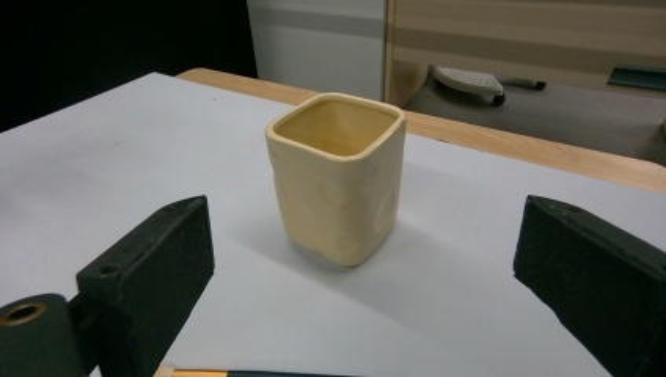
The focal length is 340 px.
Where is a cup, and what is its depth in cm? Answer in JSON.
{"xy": [338, 178], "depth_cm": 20.8}
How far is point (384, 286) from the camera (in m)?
0.26
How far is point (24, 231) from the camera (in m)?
0.32
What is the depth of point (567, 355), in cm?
21.1
